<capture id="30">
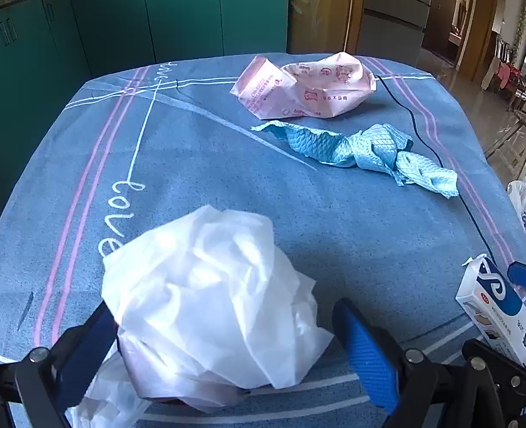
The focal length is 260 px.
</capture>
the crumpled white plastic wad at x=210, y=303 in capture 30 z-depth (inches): 3.1
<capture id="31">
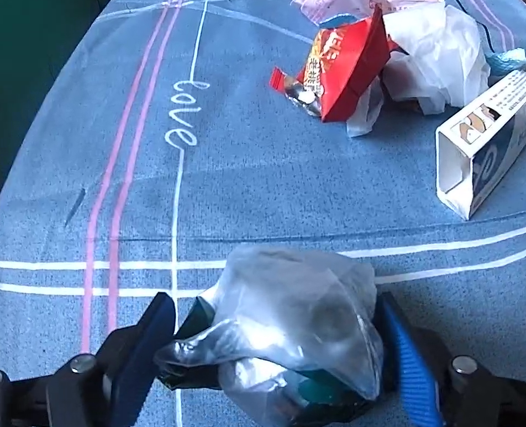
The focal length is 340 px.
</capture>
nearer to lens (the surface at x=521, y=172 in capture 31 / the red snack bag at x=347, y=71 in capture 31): red snack bag at x=347, y=71 in capture 31
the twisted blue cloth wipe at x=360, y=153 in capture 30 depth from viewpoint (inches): 7.1
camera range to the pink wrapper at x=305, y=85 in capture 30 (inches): 8.0
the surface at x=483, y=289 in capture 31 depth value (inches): 5.4
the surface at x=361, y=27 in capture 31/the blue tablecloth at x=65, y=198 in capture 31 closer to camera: surface at x=361, y=27 in capture 31
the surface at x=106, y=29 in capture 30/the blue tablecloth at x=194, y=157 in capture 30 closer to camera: blue tablecloth at x=194, y=157 in capture 30
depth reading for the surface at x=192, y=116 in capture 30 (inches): 9.1
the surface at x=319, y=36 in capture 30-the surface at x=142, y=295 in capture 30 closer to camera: surface at x=142, y=295 in capture 30
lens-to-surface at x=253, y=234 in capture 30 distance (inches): 3.6
